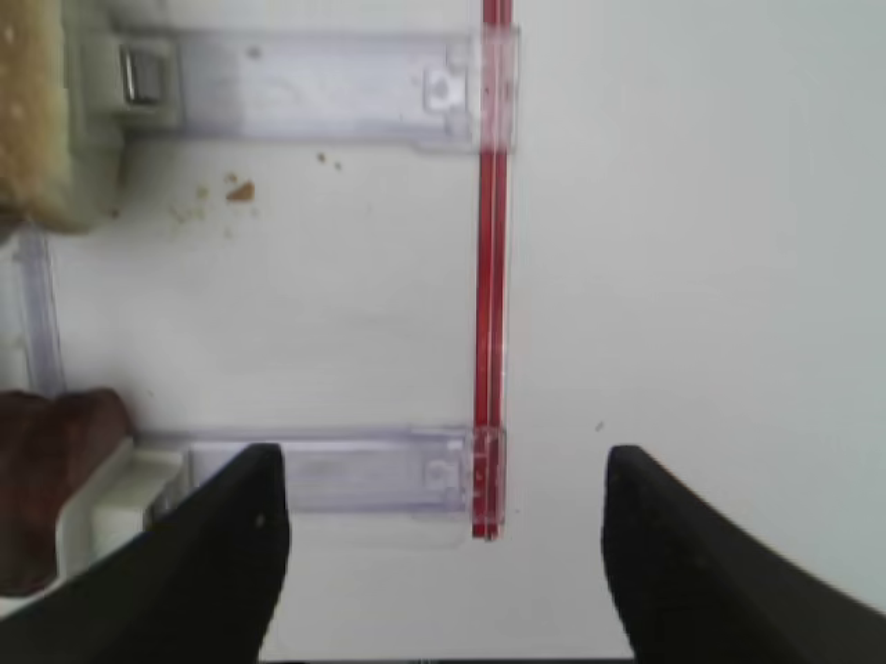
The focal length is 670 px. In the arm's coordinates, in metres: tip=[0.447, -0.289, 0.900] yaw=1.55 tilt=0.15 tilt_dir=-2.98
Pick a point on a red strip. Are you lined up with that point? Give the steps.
Red strip: pixel (490, 277)
Going straight down, the gripper lands at: (452, 314)
Offset right in the image ≈ 0.014 m
Offset up in the image ≈ 0.014 m
Image right, in the arm's axes = (cos(yaw), sin(yaw)) = (cos(1.55), sin(1.55)) = (0.021, 1.000)
Image up, in the arm's axes = (-sin(yaw), cos(yaw)) = (-1.000, 0.021)
Move = offset right · image right + offset up · image up = 0.014 · (0.021, 1.000) + 0.014 · (-1.000, 0.021) = (-0.014, 0.014) m
New position = tip + move = (0.447, -0.289) + (-0.014, 0.014) = (0.433, -0.275) m
Distance to move = √((-0.014)² + 0.014²) = 0.01980 m
Lined up (within 0.02 m)? 0.01980 < 0.02, so yes
